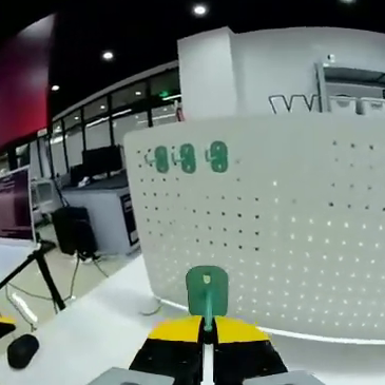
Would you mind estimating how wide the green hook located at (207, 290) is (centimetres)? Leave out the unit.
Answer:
2.5
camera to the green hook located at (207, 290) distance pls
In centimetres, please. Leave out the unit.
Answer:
12.6
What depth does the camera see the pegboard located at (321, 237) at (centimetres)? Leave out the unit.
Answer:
27.7
